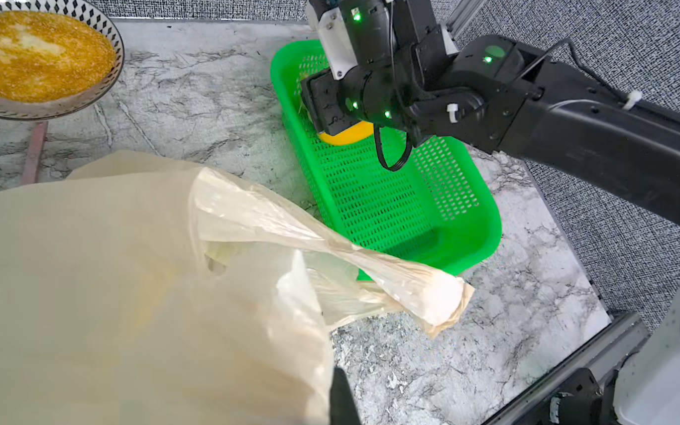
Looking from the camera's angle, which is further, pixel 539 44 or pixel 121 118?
pixel 539 44

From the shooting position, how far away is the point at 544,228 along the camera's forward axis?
69.9 centimetres

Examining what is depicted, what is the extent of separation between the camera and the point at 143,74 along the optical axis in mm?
464

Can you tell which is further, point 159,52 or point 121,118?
point 159,52

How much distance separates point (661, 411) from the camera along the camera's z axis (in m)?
0.376

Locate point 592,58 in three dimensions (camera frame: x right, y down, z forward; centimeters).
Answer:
(48.3, -28.0, 65.8)

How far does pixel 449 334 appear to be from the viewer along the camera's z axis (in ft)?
1.714

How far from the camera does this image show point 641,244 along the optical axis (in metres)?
0.673

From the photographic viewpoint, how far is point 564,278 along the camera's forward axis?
0.671m

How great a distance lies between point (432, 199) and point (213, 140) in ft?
1.212

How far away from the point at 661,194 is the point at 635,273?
59.4 cm

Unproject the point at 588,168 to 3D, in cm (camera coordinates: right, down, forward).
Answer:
(17.9, -3.1, 25.2)

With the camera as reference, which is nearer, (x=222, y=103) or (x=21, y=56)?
(x=21, y=56)

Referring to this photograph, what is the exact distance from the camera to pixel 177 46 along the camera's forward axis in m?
0.503

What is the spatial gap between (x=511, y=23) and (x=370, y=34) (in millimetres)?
661

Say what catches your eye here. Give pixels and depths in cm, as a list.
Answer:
- green perforated tray [400, 211]: 56.3 cm

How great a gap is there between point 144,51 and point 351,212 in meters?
0.390

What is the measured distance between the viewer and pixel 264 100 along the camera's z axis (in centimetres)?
53.5
